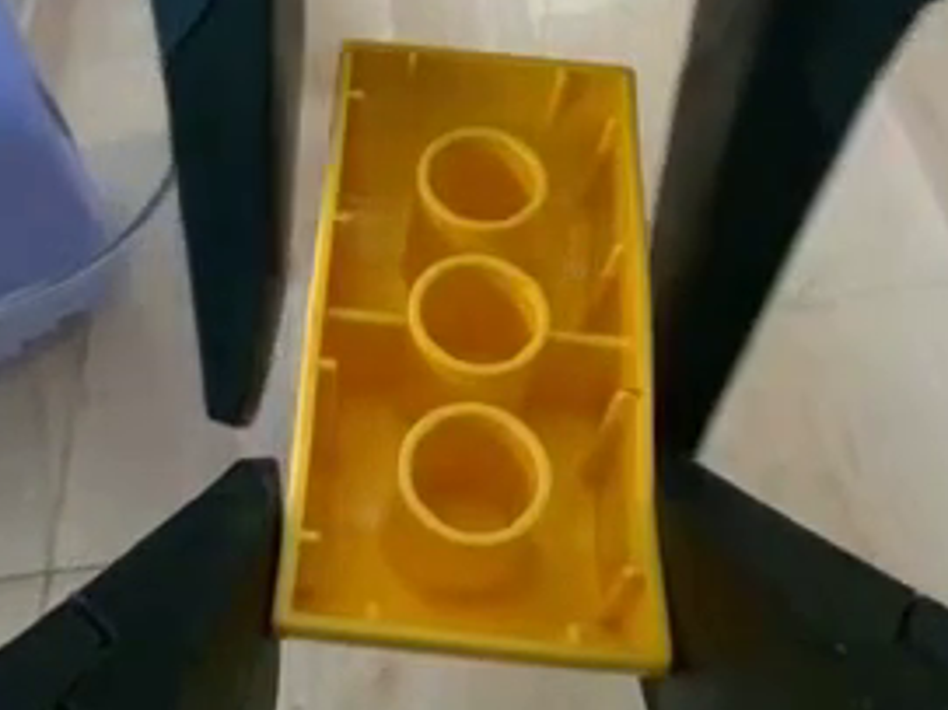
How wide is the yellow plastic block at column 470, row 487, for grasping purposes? 3.1 cm
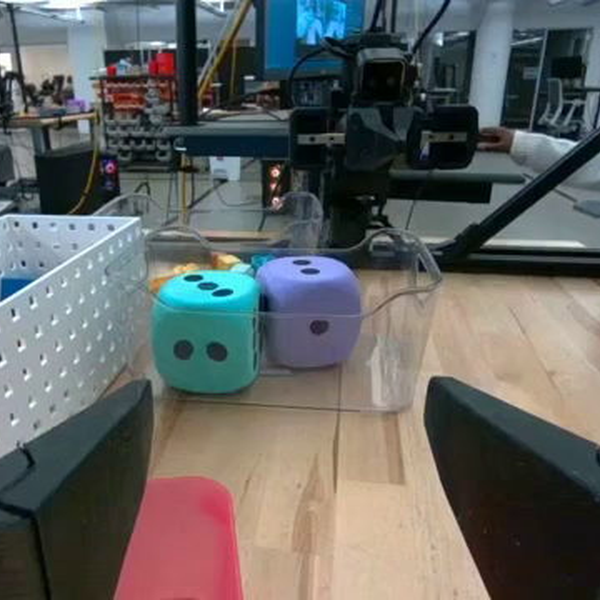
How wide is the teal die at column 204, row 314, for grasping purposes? 8.3 cm
